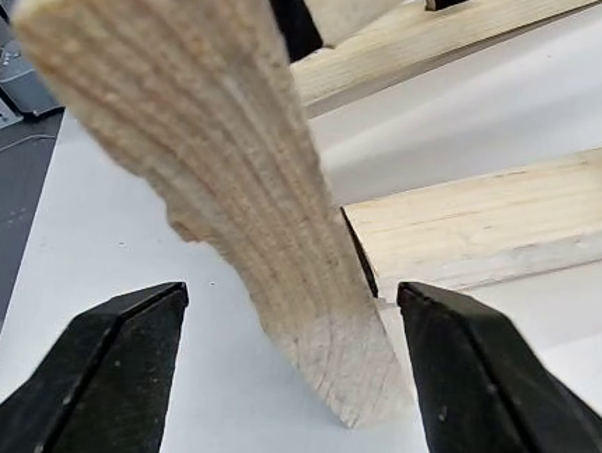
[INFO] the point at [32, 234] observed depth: 0.269 m
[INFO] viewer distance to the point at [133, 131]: 0.064 m
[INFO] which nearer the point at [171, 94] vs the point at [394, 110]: the point at [171, 94]
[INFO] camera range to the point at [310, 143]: 0.073 m
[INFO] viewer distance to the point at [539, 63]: 0.239 m
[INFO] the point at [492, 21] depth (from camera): 0.258 m
